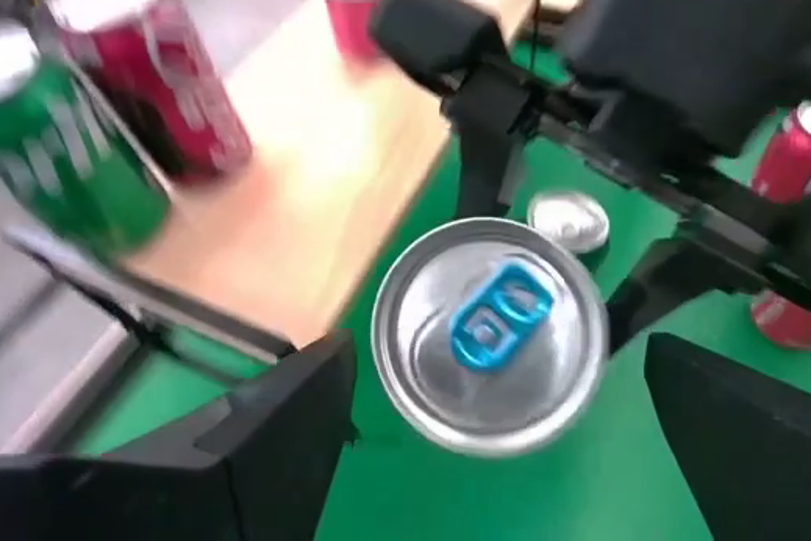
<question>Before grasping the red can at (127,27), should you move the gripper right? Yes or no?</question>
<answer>No.</answer>
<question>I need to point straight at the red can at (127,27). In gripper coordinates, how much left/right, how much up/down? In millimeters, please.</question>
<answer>left by 178, up by 82</answer>
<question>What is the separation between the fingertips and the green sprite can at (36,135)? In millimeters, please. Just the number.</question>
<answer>257</answer>
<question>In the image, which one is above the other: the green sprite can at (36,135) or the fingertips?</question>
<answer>The green sprite can at (36,135).</answer>
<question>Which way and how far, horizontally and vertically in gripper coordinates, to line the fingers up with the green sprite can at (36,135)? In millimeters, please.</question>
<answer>left by 209, up by 32</answer>
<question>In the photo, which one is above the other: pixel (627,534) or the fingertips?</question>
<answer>The fingertips.</answer>
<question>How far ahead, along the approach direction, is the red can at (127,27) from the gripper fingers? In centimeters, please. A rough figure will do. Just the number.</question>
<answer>18</answer>
